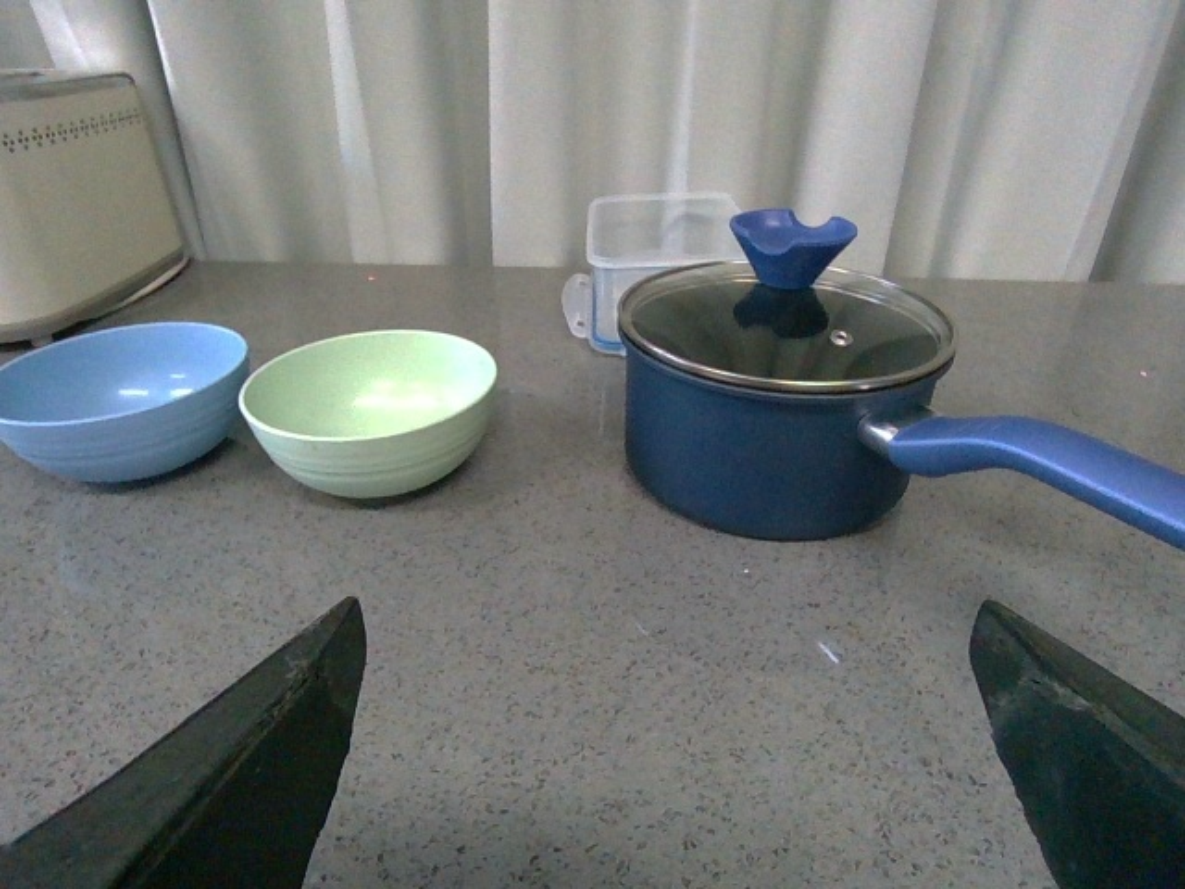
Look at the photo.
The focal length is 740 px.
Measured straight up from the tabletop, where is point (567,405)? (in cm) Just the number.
0.0

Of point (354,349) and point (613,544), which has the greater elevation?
point (354,349)

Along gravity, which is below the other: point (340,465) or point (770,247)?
point (340,465)

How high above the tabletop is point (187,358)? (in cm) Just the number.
3.7

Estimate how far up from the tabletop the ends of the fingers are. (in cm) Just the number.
15.3

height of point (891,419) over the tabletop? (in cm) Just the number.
7.2

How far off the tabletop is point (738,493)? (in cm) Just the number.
2.8

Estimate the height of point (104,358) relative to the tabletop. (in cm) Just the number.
4.2

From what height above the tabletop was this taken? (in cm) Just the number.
22.4

